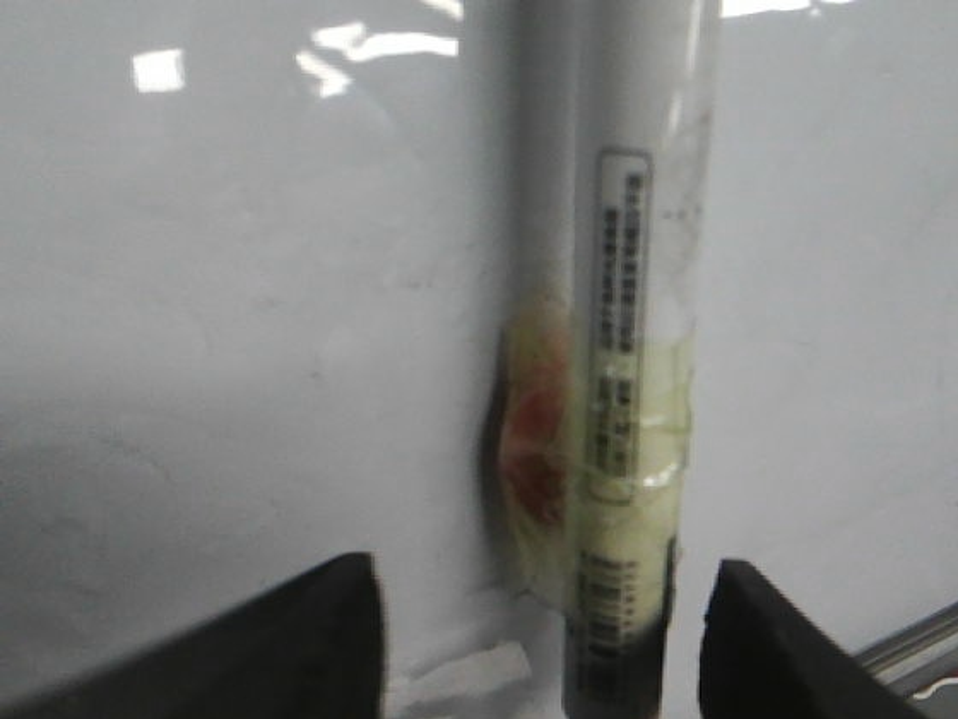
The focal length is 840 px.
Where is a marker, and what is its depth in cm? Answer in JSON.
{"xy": [647, 50], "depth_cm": 8.7}
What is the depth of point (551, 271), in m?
0.11
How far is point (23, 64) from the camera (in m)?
0.08
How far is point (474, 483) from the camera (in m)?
0.12
